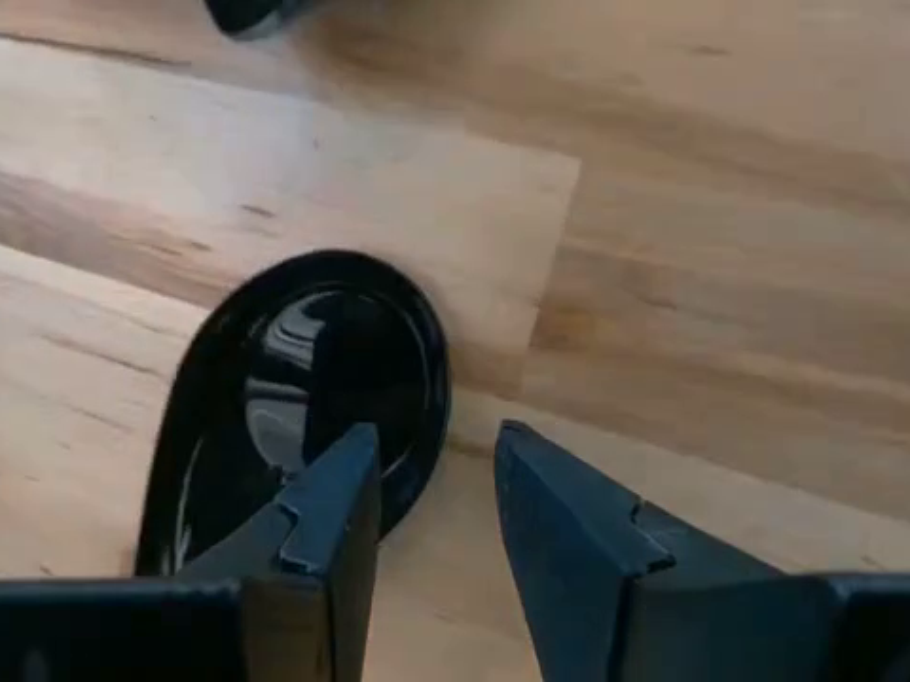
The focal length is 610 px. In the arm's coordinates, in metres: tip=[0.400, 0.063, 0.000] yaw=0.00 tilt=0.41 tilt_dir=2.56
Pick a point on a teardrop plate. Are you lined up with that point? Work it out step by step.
Teardrop plate: at (308, 408)
Where the gripper would land: (449, 439)
Gap right in the picture ≈ -0.028 m
Gap up in the picture ≈ 0.004 m
Picture right, in the arm's axes = (cos(yaw), sin(yaw)) = (cos(0.00), sin(0.00)) = (1.000, 0.000)
Picture up, in the arm's axes = (-sin(yaw), cos(yaw)) = (0.000, 1.000)
Move = gap right · picture right + gap up · picture up = -0.028 · (1.000, 0.000) + 0.004 · (0.000, 1.000) = (-0.028, 0.004) m
Goal = tip + move = (0.400, 0.063) + (-0.028, 0.004) = (0.372, 0.067) m
Distance to move = √((-0.028)² + 0.004²) = 0.028 m
Lined up (within 0.02 m)? 0.028 ≥ 0.02, so no
